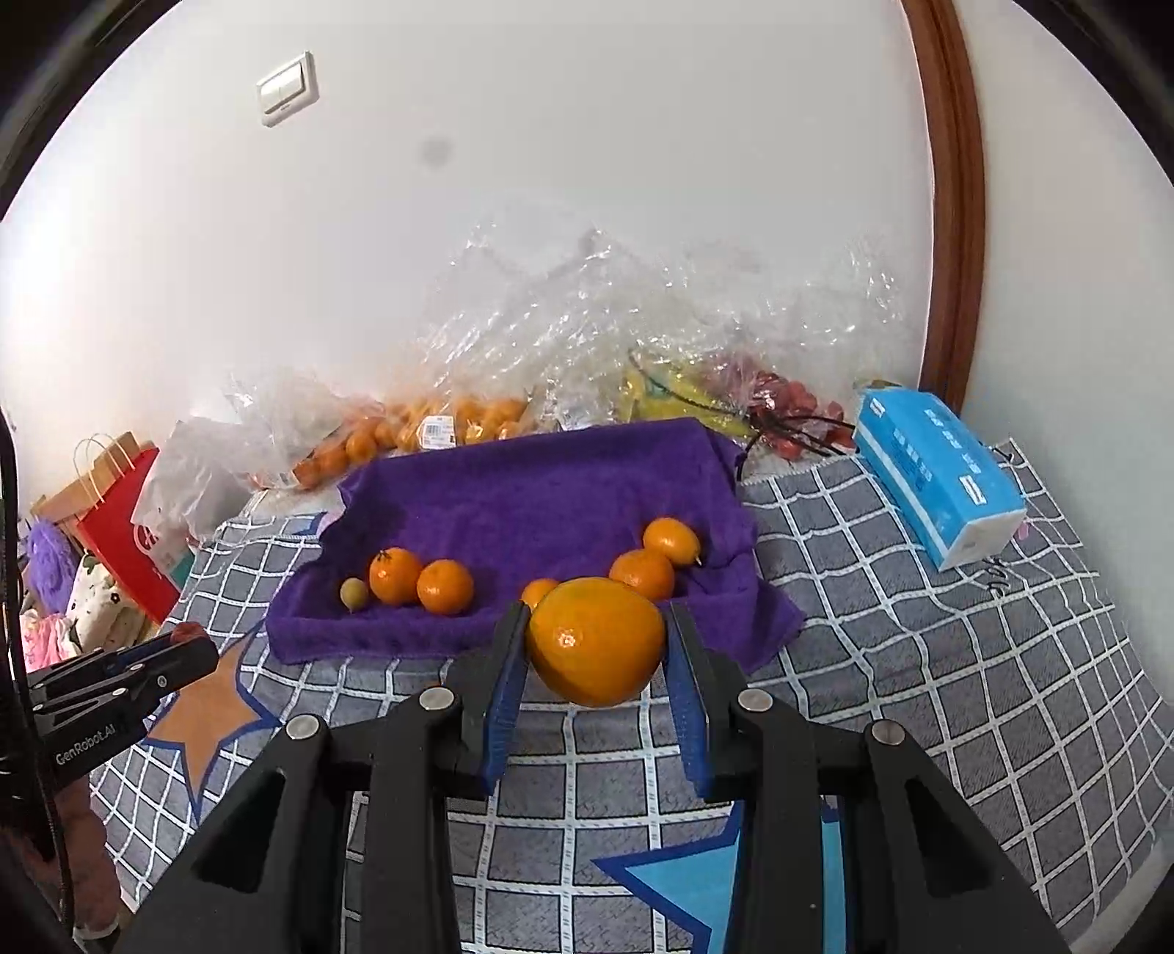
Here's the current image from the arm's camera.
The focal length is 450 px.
[request] An instruction says 'move ___ from the yellow fruit near <593, 637> to reach the blue tissue pack' in the camera's view. Which word would make it wrong, right or left?
[A] left
[B] right
[reply] A
[request] Which sits closer to the frame's right border: the yellow fruit near <593, 637> or the blue tissue pack?
[A] the yellow fruit
[B] the blue tissue pack
[reply] B
[request] A robot must reject the incorrect claim about distance to the camera. Which does it reject: the blue tissue pack is nearer or the yellow fruit near <593, 637> is nearer?
[A] the blue tissue pack is nearer
[B] the yellow fruit is nearer
[reply] A
